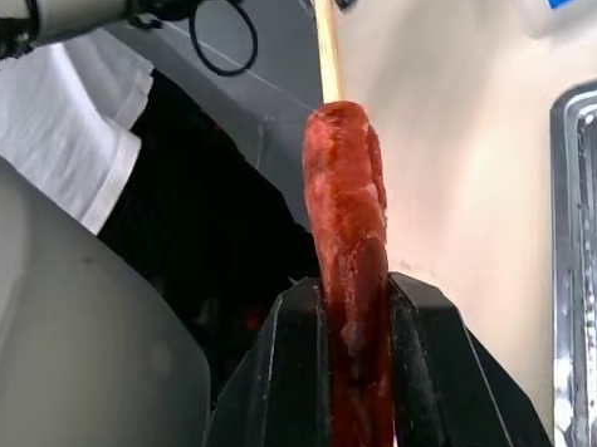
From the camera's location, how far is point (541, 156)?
259mm

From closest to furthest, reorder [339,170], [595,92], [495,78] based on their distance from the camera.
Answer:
[339,170] → [595,92] → [495,78]

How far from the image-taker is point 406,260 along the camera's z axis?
0.948ft

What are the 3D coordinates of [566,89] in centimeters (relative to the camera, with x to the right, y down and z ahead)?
(14.9, -7.5, 26.8)

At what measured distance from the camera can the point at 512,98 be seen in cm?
29.1

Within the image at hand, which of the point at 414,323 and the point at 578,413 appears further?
the point at 578,413

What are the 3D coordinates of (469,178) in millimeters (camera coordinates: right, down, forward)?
(100, -26, 285)

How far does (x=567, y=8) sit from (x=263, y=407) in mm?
292

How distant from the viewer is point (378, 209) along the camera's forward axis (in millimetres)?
97

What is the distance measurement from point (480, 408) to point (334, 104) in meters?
0.072

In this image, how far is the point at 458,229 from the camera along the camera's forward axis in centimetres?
27.5

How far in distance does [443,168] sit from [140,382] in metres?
0.213

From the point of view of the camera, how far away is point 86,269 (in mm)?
257

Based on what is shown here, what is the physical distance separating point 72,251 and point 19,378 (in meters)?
0.068

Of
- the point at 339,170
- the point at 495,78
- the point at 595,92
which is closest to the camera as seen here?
the point at 339,170

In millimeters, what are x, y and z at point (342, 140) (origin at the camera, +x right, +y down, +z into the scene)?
(9, -17, 103)

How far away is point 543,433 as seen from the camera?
5.8cm

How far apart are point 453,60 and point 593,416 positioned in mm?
244

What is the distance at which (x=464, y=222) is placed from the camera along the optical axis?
0.898 ft

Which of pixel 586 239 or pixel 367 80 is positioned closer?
pixel 586 239

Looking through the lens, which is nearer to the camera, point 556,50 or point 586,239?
point 586,239

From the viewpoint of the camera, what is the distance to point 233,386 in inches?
2.68

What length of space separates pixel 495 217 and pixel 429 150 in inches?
2.90
